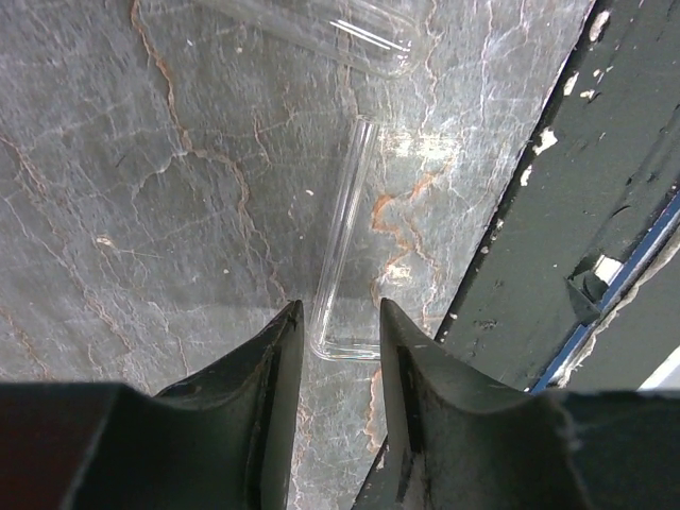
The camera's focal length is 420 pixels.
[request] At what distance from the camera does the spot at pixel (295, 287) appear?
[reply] 150 millimeters.
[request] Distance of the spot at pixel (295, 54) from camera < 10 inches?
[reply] Yes.
